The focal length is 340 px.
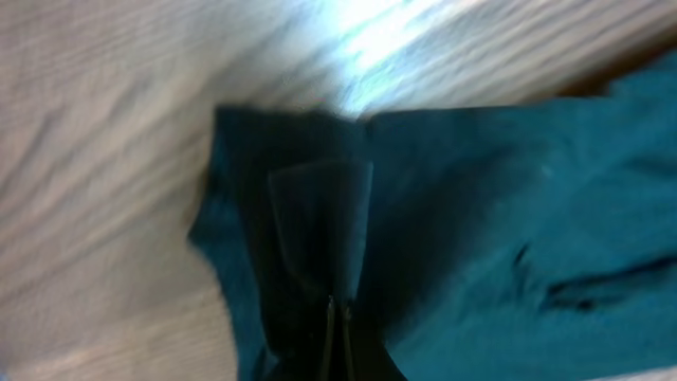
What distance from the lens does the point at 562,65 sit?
0.592 ft

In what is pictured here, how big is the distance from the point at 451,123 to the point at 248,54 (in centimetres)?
10.9

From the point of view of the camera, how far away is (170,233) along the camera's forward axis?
0.190 m

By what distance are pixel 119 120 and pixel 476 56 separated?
184mm

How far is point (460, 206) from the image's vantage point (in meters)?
0.193

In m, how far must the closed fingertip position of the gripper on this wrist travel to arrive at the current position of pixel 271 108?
0.115

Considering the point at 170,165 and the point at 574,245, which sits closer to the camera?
the point at 170,165

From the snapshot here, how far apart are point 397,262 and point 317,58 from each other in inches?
4.77

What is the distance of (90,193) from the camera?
7.07 inches

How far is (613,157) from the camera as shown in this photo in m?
0.192

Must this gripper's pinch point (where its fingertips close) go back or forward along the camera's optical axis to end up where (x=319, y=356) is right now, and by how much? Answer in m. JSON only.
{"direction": "back", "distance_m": 0.032}

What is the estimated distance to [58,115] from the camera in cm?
16.7

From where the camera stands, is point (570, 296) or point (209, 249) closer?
point (209, 249)

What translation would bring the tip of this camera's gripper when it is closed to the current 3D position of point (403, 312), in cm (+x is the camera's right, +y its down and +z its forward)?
(4.0, 4.0, 11.4)

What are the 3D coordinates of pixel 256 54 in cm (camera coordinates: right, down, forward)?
(-4.1, -6.7, 16.7)

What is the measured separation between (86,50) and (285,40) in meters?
0.093

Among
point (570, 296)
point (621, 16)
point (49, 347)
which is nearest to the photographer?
point (621, 16)

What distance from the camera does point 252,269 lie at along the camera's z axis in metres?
0.197

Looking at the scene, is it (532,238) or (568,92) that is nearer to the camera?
(568,92)

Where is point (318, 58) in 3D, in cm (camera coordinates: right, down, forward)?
(-1.0, -6.5, 17.0)

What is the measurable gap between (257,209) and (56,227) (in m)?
0.110

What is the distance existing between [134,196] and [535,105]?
22.0cm

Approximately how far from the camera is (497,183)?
188mm

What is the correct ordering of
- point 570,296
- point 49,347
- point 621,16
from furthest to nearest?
point 570,296, point 49,347, point 621,16

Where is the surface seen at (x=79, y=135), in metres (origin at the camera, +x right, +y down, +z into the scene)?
(-0.131, -0.028, 0.171)

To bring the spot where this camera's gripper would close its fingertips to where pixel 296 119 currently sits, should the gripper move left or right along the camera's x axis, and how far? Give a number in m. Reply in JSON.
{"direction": "left", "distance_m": 0.021}

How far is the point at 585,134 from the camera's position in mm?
186
